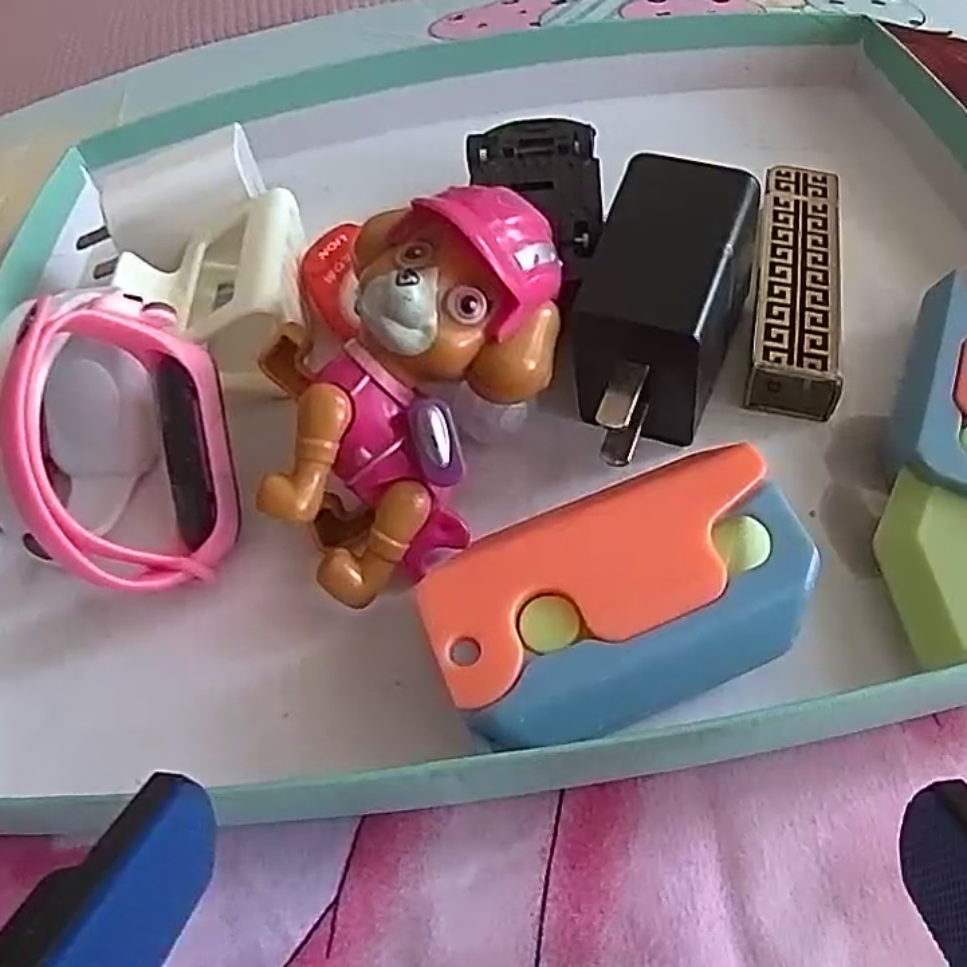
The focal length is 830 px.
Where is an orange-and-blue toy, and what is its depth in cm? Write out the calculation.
Position in the image: (613, 608)
Edges: (442, 679), (803, 527)
Size in pixels = √((803 - 442)² + (679 - 527)²) = 392 px
Actual size ≈ 6.8 cm
Depth = focal length × actual size / size in pixels = 830 × 6.8 / 392 = 14.4 cm
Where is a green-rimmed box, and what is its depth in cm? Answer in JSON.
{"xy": [24, 698], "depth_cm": 16.0}
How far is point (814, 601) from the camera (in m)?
0.16
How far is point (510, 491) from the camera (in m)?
0.17
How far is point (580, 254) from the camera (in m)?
0.18
